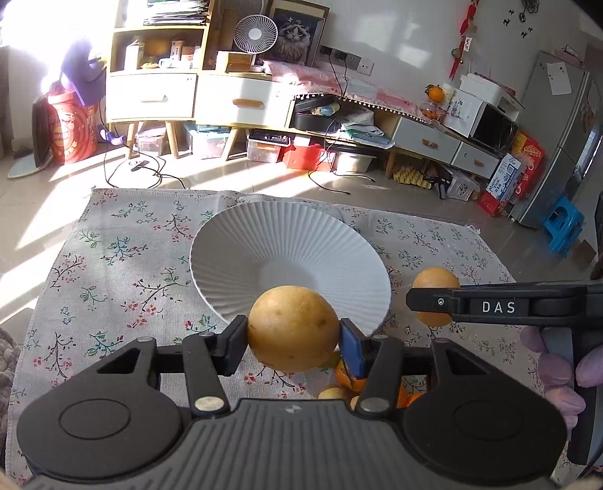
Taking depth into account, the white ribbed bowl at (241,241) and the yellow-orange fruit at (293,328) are 152mm apart.
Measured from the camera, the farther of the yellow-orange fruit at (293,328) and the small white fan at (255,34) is the small white fan.
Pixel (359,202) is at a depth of 926mm.
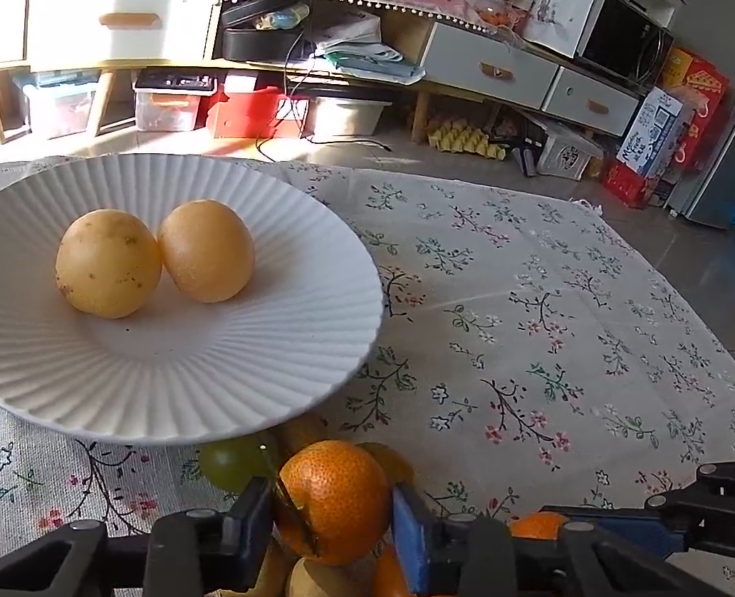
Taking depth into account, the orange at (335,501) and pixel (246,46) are 880mm apart.
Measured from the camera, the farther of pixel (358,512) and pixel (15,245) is pixel (15,245).
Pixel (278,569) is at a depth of 121mm.
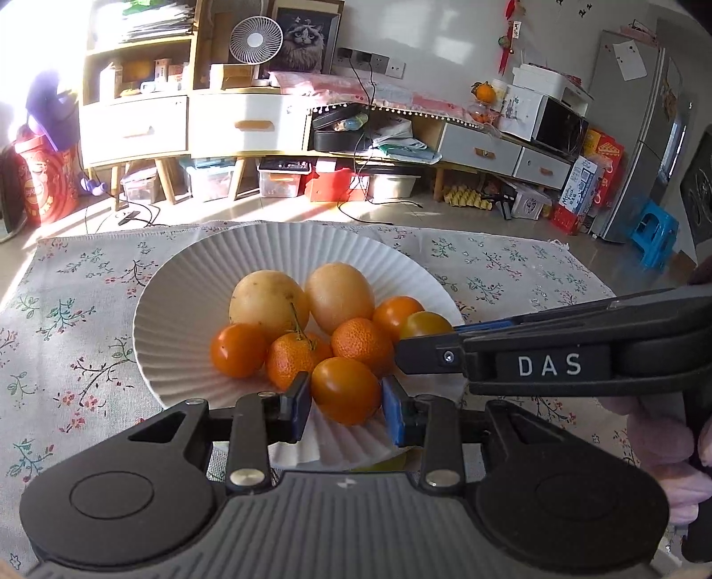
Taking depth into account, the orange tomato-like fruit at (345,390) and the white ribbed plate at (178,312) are 94mm apart.
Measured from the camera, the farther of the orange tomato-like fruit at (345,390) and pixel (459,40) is pixel (459,40).
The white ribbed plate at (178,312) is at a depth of 150mm.
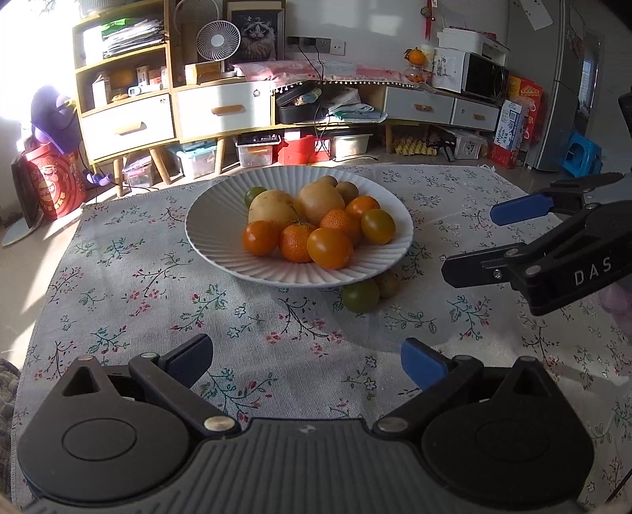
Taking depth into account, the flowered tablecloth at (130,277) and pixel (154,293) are 30mm apart.
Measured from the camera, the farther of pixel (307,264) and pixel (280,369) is pixel (307,264).
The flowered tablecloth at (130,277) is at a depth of 188mm.
